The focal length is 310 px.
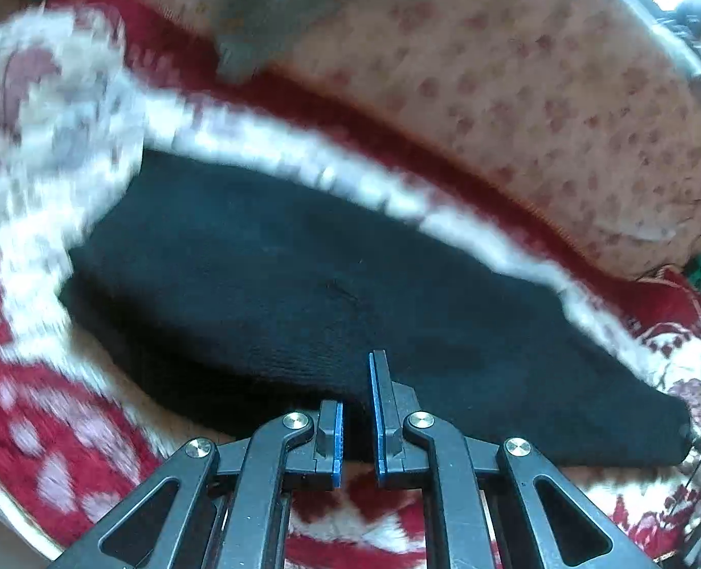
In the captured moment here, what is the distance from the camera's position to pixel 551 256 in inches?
14.52

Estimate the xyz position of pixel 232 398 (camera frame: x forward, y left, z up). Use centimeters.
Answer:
(11.3, 4.7, -4.5)

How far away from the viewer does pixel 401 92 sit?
1.137ft

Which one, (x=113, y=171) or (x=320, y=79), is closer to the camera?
(x=113, y=171)

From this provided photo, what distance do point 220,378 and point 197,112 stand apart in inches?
12.10

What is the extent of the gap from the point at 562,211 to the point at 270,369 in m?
0.487

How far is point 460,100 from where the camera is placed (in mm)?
348

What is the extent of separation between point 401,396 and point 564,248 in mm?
468

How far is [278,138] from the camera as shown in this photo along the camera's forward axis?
0.282 m

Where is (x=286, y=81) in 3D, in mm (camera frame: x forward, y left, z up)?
(335, 83, 260)

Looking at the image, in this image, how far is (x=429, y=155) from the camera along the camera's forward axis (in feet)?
1.228

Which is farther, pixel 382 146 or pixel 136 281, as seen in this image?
pixel 382 146

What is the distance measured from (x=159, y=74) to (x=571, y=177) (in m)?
0.613

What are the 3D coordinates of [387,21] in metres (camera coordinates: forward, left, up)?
(0.310, -0.049, 0.356)

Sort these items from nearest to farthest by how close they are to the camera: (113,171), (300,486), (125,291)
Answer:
1. (300,486)
2. (125,291)
3. (113,171)

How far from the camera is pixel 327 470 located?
2.66 inches

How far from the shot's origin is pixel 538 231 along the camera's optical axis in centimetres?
40.1

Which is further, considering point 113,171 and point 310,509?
point 113,171

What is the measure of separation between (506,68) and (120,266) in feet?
1.604

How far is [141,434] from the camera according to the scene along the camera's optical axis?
0.332ft

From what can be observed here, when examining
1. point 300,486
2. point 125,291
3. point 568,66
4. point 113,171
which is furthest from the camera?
point 568,66

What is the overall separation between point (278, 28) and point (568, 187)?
0.471 meters

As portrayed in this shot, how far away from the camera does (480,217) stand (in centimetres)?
34.5
